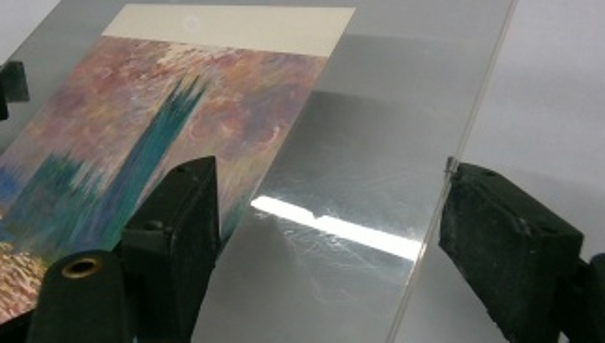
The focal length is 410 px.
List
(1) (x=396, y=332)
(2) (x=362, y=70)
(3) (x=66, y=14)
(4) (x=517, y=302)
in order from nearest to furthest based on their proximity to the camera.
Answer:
(4) (x=517, y=302), (1) (x=396, y=332), (2) (x=362, y=70), (3) (x=66, y=14)

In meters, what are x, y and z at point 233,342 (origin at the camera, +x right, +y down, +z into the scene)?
(-0.019, 0.046, 0.111)

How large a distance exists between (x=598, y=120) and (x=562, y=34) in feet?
0.112

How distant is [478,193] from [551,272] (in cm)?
1.9

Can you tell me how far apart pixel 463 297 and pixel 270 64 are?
3.71 inches

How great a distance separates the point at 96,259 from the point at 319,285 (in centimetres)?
6.3

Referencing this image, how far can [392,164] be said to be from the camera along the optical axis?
0.438 ft

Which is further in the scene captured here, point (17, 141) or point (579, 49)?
point (17, 141)

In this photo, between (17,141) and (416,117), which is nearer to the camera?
(416,117)

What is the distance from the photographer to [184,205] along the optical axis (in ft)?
0.248

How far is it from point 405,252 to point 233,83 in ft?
0.258

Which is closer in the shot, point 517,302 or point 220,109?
point 517,302

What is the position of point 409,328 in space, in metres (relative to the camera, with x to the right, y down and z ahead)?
(0.029, 0.043, 0.113)

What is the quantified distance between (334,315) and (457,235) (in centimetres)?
3.9

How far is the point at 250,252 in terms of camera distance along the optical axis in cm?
13.2

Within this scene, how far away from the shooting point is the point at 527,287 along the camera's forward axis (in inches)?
2.70

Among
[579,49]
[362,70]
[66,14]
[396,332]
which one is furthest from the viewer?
[66,14]

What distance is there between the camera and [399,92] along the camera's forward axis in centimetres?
15.3

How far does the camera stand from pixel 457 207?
89 mm

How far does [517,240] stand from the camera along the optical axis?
0.070 m

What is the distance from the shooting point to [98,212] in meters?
0.125

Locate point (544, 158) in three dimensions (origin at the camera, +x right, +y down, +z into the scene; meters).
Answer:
(0.073, -0.004, 0.123)

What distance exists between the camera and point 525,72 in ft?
0.446
